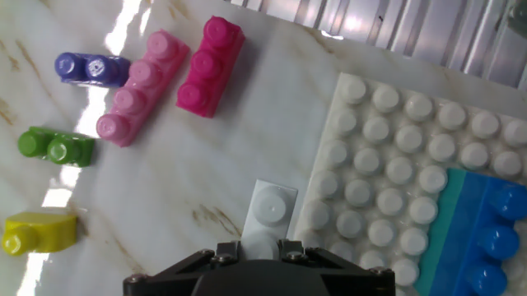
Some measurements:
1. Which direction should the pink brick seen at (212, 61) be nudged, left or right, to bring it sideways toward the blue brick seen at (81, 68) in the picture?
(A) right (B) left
(B)
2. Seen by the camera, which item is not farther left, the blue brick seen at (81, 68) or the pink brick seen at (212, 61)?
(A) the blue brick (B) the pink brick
(B)
